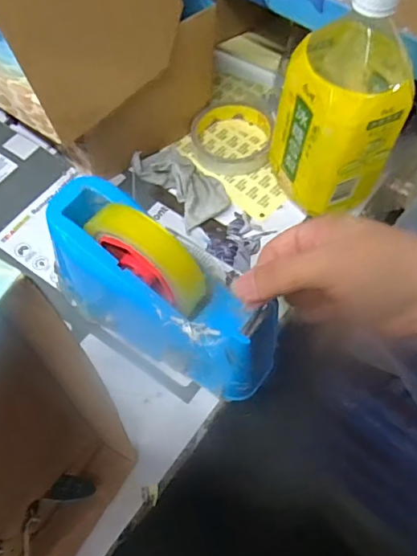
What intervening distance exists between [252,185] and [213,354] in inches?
8.69

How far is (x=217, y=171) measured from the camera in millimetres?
534

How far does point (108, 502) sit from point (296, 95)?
358mm

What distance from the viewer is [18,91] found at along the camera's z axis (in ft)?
1.377

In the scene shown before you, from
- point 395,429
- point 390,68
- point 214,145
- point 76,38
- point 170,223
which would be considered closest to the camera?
point 76,38

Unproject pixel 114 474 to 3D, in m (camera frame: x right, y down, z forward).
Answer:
(-0.073, 0.153, 0.370)

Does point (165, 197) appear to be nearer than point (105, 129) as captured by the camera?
No

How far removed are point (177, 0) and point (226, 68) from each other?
19.6 cm

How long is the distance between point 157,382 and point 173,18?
30.5cm

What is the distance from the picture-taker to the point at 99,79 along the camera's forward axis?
0.413 m

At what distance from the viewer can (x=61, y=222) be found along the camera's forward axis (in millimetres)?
366

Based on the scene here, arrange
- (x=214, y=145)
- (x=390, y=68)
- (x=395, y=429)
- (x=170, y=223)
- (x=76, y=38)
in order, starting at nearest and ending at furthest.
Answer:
1. (x=76, y=38)
2. (x=390, y=68)
3. (x=170, y=223)
4. (x=214, y=145)
5. (x=395, y=429)

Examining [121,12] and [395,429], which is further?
[395,429]

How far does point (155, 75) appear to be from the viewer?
1.456ft

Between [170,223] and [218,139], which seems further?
[218,139]

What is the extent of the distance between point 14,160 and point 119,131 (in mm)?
139

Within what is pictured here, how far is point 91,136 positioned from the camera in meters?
0.455

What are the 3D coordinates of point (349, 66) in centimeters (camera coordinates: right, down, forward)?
(11.9, -18.1, 45.3)

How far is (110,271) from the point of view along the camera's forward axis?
0.370 metres

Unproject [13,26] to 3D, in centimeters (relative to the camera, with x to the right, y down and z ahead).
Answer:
(-13.4, -17.1, 34.3)

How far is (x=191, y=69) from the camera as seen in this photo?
1.584ft

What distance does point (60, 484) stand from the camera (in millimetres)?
337
